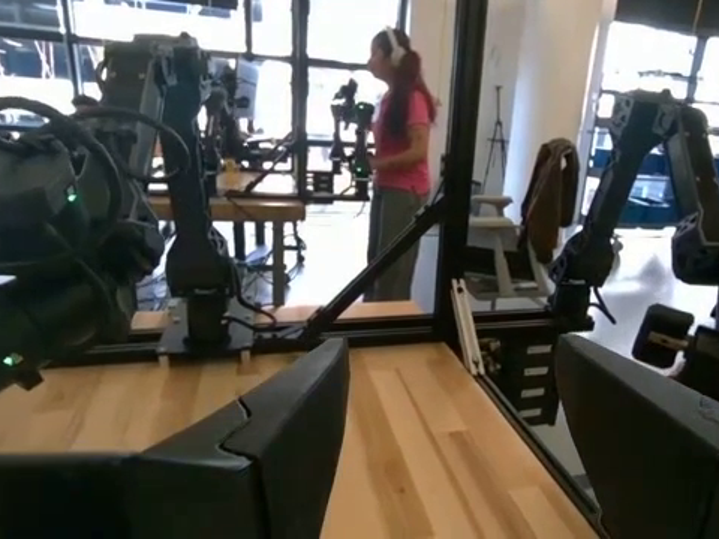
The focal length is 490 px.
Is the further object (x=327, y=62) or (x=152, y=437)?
(x=327, y=62)

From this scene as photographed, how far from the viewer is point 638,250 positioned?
4.451 m

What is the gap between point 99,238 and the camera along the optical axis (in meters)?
0.328

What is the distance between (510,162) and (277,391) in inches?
171.56

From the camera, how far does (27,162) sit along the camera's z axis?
0.301m

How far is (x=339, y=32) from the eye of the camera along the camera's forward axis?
3.528 m

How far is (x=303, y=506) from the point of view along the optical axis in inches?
2.98

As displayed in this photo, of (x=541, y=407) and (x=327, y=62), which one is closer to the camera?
(x=541, y=407)

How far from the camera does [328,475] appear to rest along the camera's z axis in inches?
3.50

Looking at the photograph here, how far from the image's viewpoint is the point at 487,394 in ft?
2.072

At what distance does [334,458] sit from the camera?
0.092 meters

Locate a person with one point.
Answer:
(402, 150)

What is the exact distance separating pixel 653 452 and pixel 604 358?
0.023m

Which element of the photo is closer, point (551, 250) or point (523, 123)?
point (551, 250)

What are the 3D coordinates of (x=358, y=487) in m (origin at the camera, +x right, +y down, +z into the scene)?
(0.000, 0.211, 0.468)

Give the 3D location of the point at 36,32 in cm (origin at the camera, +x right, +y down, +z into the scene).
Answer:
(-223.0, -165.1, 360.2)

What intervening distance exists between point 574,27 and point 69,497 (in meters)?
4.676

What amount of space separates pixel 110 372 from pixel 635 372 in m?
0.711
